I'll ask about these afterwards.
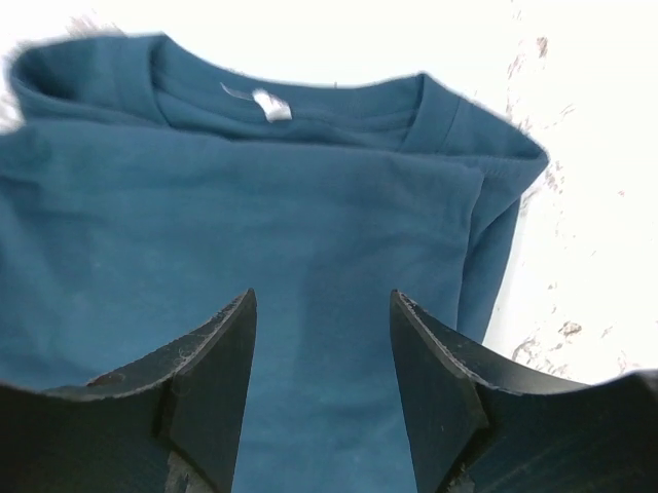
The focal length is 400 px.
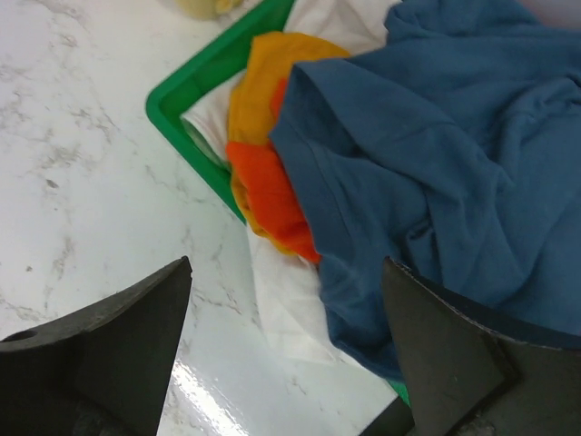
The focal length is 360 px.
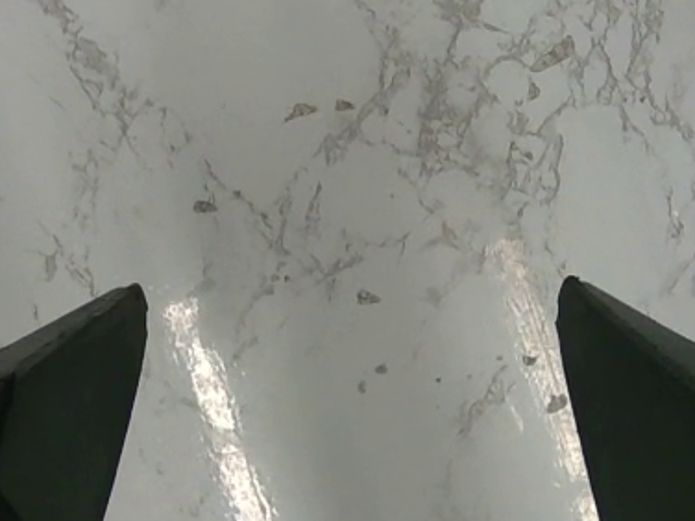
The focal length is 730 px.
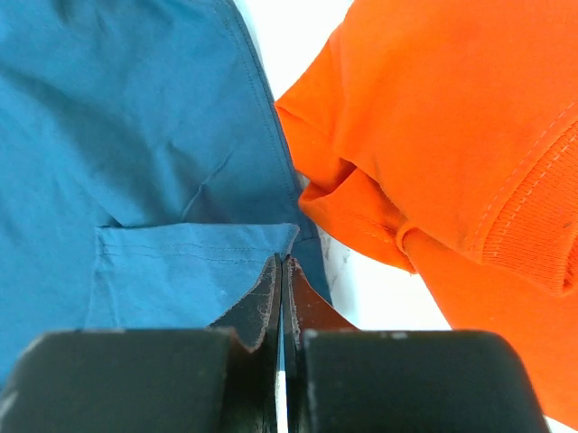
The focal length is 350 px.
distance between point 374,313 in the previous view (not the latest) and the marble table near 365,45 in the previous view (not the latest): 12.6 centimetres.
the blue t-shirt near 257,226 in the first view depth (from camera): 20.8 centimetres.
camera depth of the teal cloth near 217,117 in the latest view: 22.6 centimetres.
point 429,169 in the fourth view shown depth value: 13.3 centimetres.
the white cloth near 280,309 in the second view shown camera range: 26.0 centimetres.
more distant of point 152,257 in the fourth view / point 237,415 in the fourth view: Point 152,257 in the fourth view.
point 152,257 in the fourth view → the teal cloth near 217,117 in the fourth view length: 9.8 centimetres.
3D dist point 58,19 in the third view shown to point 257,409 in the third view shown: 19.9 centimetres.
